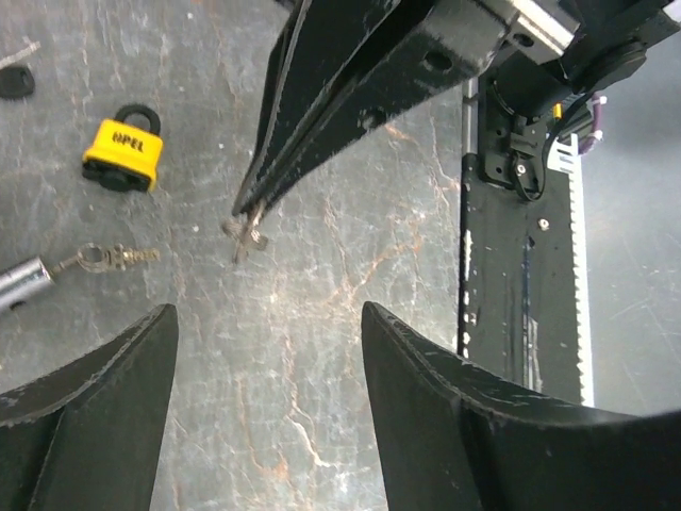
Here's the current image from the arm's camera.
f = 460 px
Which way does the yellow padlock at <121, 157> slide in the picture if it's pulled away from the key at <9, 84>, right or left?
right

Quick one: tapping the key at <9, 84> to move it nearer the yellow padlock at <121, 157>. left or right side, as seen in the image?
left

